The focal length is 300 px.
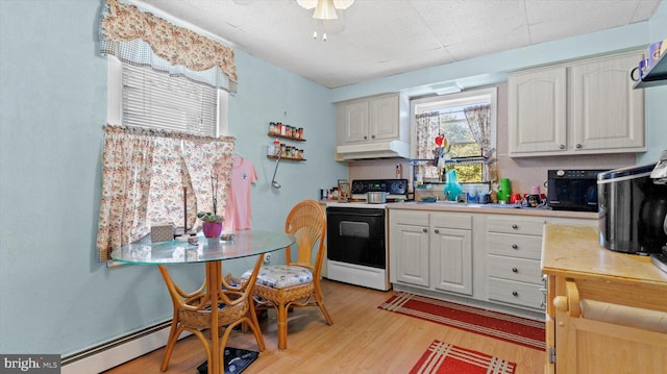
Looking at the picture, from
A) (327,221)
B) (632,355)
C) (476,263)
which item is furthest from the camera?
(327,221)

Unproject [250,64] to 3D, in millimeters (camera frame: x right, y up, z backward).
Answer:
(-806, 1196, -2957)

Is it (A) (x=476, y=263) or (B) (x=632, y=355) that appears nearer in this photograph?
(B) (x=632, y=355)

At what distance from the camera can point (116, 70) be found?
6.59ft

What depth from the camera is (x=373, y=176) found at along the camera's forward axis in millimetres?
4117

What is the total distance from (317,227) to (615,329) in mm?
2013

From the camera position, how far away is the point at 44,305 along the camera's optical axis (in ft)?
5.56

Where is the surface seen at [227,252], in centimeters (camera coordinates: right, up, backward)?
(-57, -35, -163)

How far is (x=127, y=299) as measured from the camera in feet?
6.72

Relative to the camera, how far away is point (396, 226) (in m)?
3.22

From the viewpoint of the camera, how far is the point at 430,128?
3.72m

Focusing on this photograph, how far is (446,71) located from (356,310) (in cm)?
260

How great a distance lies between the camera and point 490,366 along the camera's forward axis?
1.92 metres

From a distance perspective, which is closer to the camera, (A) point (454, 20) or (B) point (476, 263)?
(A) point (454, 20)

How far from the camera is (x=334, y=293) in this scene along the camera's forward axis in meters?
3.22

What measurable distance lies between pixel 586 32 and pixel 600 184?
2.14 m

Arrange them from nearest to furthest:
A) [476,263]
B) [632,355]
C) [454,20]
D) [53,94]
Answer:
[632,355] → [53,94] → [454,20] → [476,263]

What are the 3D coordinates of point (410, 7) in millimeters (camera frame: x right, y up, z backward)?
(548, 1283, -2176)

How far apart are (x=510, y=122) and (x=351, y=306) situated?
2.31m

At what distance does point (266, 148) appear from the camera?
3109mm

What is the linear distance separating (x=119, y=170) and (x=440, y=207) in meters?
2.63

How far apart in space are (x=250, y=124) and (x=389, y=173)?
1.90 m

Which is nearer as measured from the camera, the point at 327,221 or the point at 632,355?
the point at 632,355
